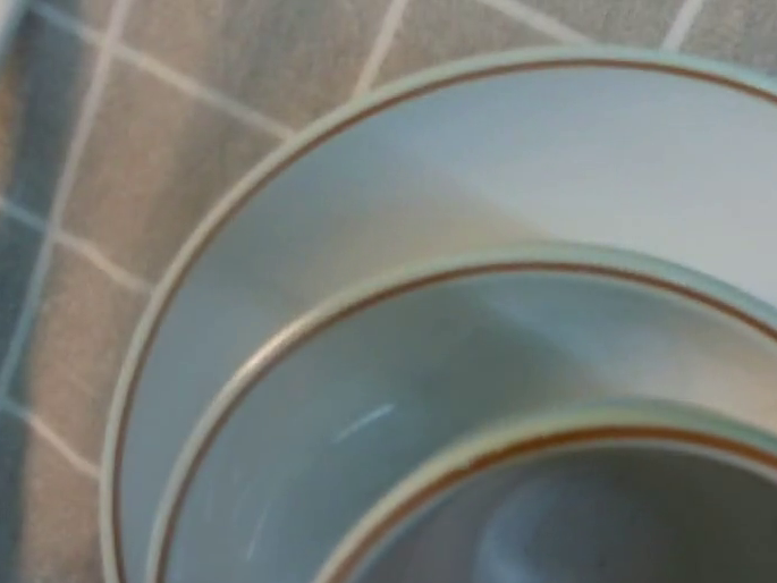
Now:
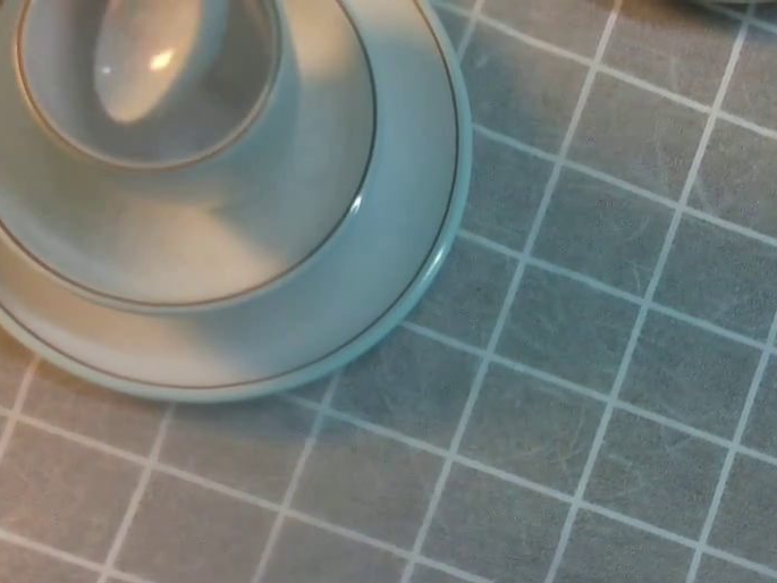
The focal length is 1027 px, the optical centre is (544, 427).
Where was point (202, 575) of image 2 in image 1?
out of view
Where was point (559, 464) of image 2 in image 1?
out of view
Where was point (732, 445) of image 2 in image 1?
out of view
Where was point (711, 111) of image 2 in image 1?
out of view
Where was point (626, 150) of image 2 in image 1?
out of view
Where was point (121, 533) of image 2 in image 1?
out of view
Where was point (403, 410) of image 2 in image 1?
out of view
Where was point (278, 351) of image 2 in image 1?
out of view
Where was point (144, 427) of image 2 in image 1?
out of view
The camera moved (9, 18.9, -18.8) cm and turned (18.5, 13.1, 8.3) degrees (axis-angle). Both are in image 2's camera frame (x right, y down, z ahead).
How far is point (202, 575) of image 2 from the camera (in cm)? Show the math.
In image 1: out of view, so can't triangulate
Depth ~ 35.6 cm
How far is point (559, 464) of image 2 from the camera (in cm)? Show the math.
In image 1: out of view, so can't triangulate
Depth ~ 37.4 cm
